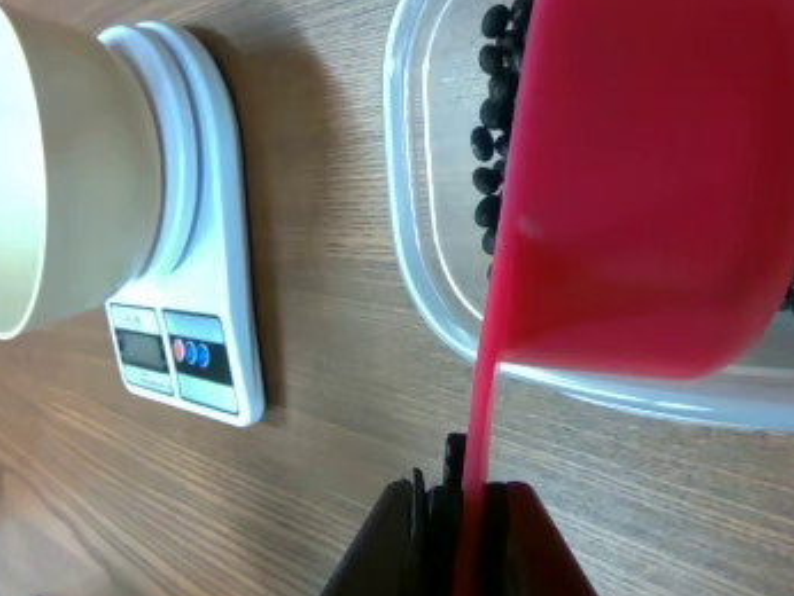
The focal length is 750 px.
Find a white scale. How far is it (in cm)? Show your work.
Pixel: (182, 324)
Endpoints: (154, 23), (190, 411)
Span in the image = √((190 − 154)² + (411 − 23)²) = 390 px
Real span ≈ 21.7 cm
Distance from the camera = focal length × real span / span in the image = 750 × 21.7 / 390 = 41.7 cm
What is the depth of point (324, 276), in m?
0.36
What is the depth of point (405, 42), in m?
0.20
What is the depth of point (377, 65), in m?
0.32
